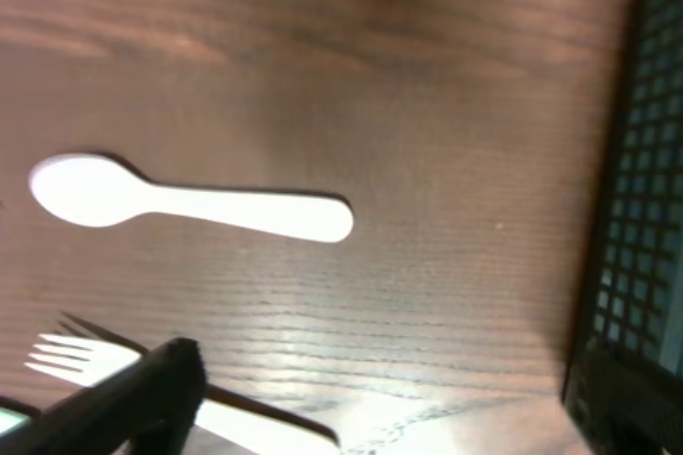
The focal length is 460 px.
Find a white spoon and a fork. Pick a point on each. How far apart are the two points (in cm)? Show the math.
White spoon: at (88, 191), depth ≈ 23.1 cm
Fork: at (86, 359), depth ≈ 23.4 cm
Difference in the image plane ≈ 8.7 cm
Depth difference = 23.4 - 23.1 = 0.3 cm
Straight-line distance = √(difference in the image plane² + depth difference²) = √(8.7² + 0.3²) = 8.7 cm
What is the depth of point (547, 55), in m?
0.255
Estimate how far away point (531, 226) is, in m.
0.259
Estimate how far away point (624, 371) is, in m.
0.081
